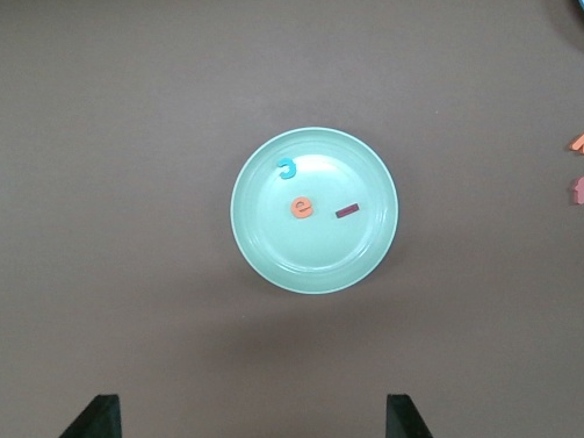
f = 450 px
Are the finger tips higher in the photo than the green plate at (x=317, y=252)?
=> No
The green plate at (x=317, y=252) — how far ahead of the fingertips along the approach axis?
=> 39.3 centimetres
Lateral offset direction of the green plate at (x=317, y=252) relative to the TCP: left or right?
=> Right
